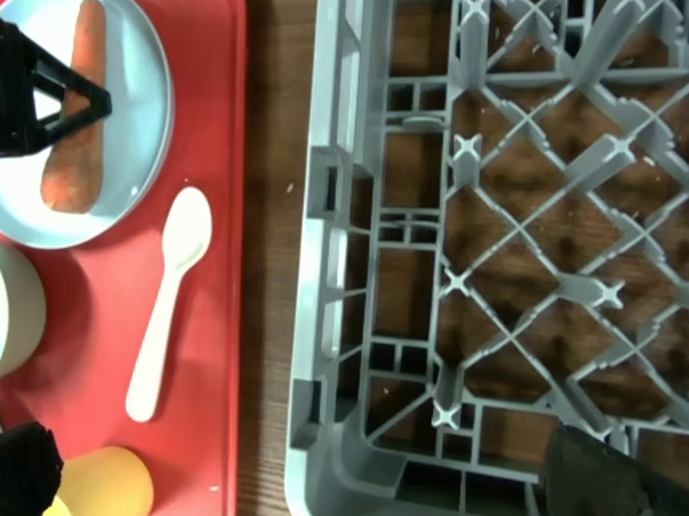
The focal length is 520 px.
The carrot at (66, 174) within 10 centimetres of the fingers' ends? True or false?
false
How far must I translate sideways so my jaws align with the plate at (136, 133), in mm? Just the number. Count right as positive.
-110
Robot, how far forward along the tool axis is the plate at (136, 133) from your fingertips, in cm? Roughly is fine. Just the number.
28
